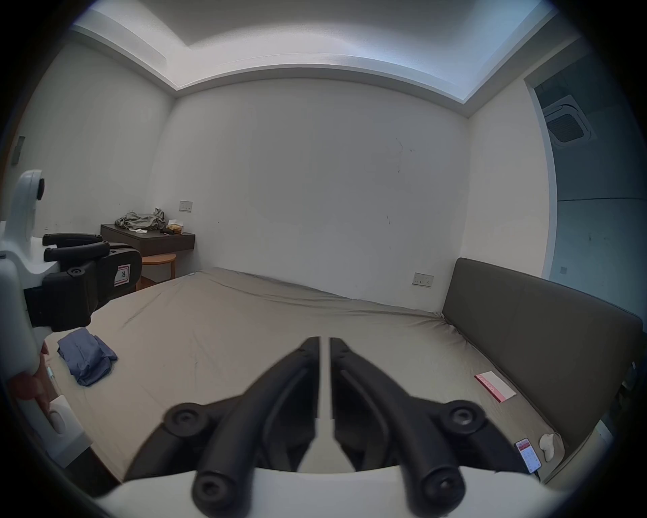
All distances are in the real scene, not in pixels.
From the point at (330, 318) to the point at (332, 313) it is seventy millimetres.
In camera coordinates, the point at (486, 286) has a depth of eight hundred ninety-seven millimetres.
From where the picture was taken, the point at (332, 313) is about one thousand one hundred nineteen millimetres away.
